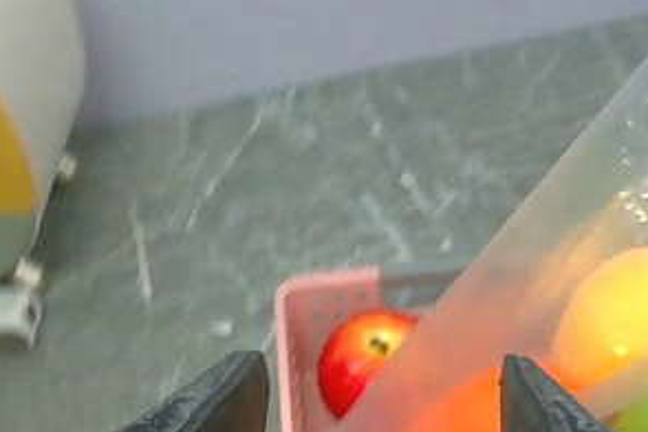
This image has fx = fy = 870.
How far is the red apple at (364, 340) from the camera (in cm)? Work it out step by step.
True span ≈ 6.4 cm
Endpoints: (322, 393), (388, 311)
Span in pixels = √((388 - 322)² + (393 - 311)²) = 105 px
Distance = focal length · true span / span in pixels = 870 · 6.4 / 105 = 53.0 cm
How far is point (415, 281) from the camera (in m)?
0.539
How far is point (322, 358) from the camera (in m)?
0.514
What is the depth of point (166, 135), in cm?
75.9
